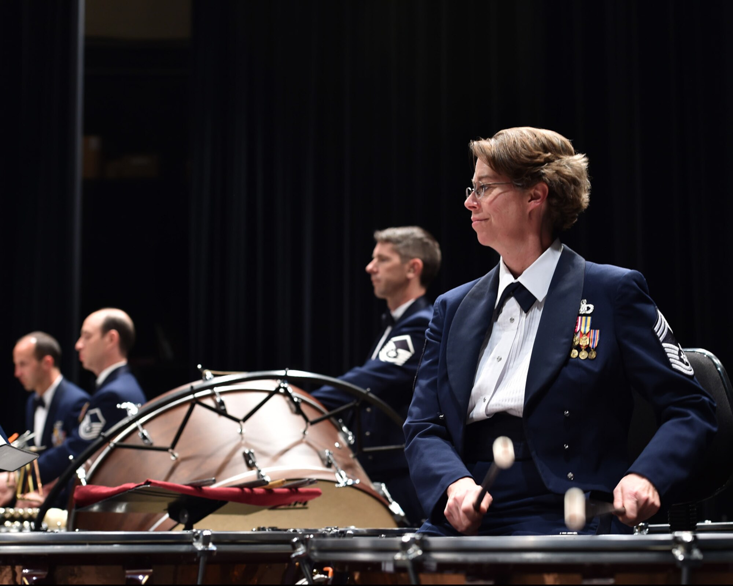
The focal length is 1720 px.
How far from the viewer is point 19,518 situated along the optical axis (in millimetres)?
6648

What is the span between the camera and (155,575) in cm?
259

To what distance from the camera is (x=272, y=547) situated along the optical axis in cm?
267

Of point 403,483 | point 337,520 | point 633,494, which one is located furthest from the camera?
point 403,483

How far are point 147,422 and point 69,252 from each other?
543 cm

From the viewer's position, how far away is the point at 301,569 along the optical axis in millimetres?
2646

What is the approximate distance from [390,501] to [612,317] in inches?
73.4

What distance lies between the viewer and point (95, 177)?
11062mm

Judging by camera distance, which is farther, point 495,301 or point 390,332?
point 390,332

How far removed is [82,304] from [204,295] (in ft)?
5.31

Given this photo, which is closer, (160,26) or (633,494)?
(633,494)

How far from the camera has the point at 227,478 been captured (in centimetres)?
444

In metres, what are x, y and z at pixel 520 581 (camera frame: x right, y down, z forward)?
(0.19, 0.35, 2.07)

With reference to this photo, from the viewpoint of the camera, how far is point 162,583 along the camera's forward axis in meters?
2.60

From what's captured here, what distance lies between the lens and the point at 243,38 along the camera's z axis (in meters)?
9.62

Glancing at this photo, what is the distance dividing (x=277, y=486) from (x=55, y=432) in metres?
5.37

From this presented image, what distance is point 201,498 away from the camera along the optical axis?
3.76 meters

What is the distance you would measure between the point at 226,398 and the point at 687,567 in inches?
119

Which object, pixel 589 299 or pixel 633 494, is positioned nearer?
pixel 633 494

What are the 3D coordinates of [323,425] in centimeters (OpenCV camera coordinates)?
(-13, 39, 505)

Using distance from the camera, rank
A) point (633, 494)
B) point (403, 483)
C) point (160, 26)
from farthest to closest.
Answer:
point (160, 26), point (403, 483), point (633, 494)

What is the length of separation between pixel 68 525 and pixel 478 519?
193 cm

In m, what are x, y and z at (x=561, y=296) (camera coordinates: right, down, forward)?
(0.36, 0.01, 3.16)
